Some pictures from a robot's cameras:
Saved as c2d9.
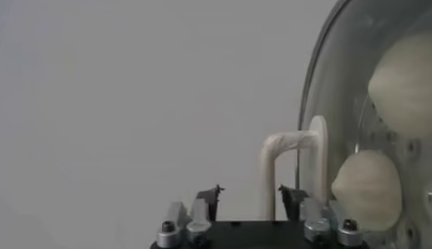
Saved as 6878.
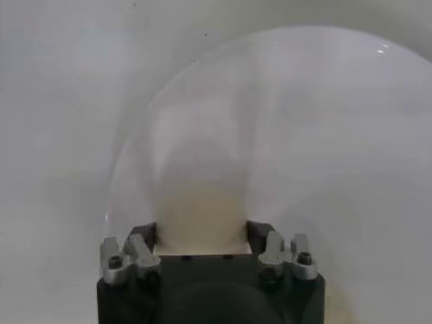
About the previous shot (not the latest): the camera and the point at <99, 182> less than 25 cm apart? nope
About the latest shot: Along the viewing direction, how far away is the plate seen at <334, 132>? The camera is 25.4 cm from the plate seen at <334, 132>.
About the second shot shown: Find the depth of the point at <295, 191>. It's about 25.1 cm away.
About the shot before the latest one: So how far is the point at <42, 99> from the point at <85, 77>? Straight line: 8.3 cm.
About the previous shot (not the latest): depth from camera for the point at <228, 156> Its depth is about 49.8 cm.
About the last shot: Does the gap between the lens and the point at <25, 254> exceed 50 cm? nope
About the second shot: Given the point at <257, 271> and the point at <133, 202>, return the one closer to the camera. Looks like the point at <257, 271>.
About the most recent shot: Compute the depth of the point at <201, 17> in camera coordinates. Somewhere near 26.2 cm.
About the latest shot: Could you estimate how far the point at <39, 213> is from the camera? Looks like 24.6 cm.
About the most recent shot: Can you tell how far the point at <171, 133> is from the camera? Depth: 23.4 cm.
